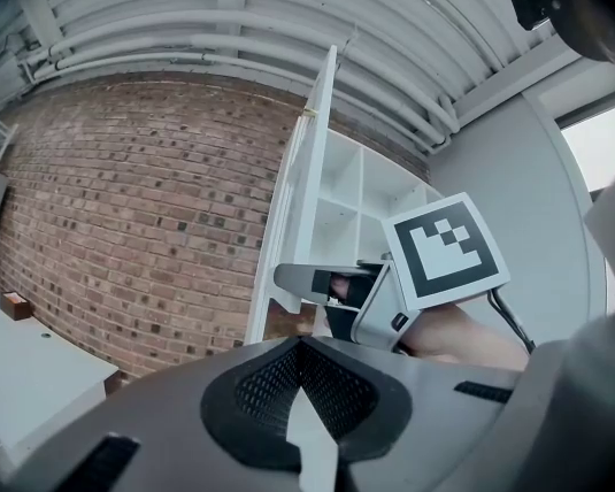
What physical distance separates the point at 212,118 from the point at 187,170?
360mm

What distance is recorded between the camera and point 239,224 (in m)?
0.74

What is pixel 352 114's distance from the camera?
45.64 inches

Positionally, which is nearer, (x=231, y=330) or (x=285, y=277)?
(x=285, y=277)

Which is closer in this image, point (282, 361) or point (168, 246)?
point (282, 361)

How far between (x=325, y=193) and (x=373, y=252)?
38.8 cm

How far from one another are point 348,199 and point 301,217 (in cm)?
55.2

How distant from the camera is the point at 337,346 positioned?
89 mm

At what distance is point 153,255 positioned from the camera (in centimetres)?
58.1

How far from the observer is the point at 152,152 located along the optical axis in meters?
0.62

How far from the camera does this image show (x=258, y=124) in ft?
2.82

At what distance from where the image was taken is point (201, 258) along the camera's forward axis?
66.0 cm

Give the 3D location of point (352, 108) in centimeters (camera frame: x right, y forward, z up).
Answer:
(36.0, 114.6, 106.6)

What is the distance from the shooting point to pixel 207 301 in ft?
2.10

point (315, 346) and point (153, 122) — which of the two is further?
point (153, 122)

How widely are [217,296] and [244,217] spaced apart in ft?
1.20

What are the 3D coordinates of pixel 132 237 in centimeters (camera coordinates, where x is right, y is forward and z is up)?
(-76.1, 55.2, 4.9)

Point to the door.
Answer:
[286,239]
